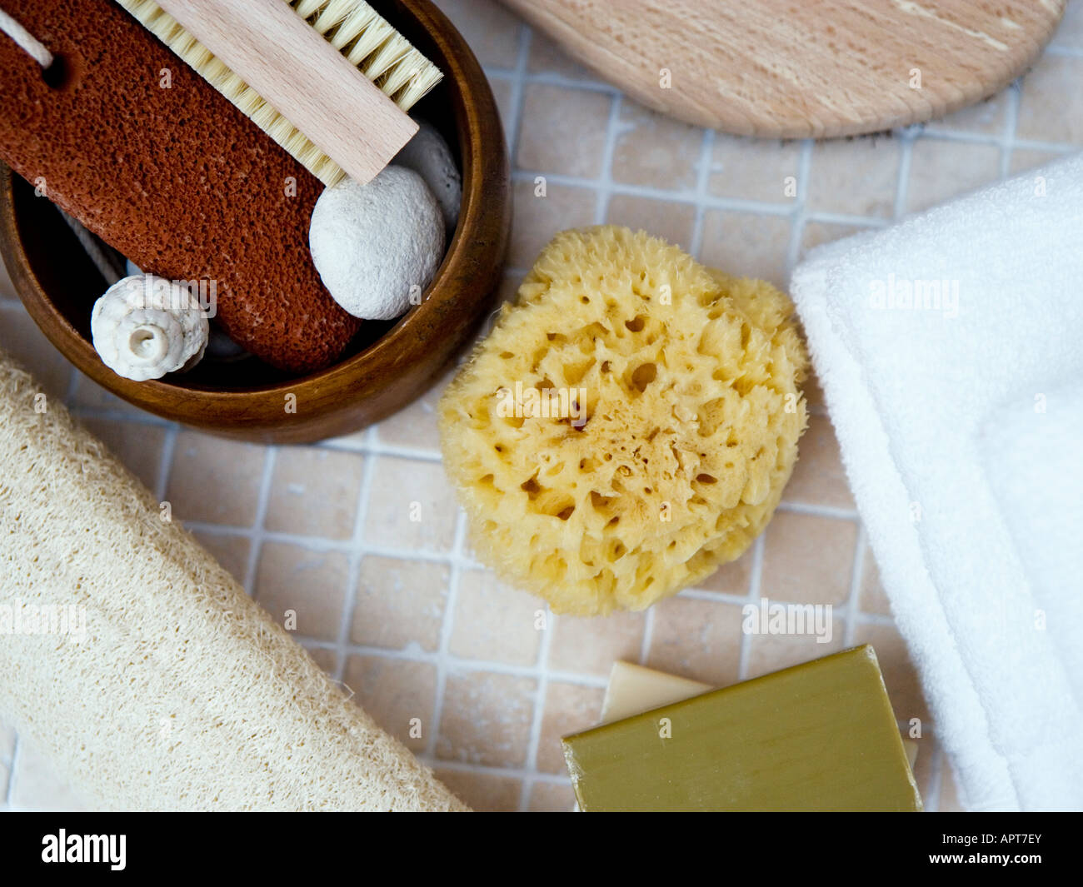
Work out how far point (840, 610) is from the camera's viewpoint. I need it in meters. Digits only.

0.384

is the green soap bar further away than 0.81 m from cam
Write 1 for yes and 0 for no.

0

I want the one farther from the camera, the natural sea sponge seen at (625, 421) or point (564, 80).

point (564, 80)

At what distance from the camera does the white pumice stone seen at (377, 242) appear (meters)? Digits only.

0.317

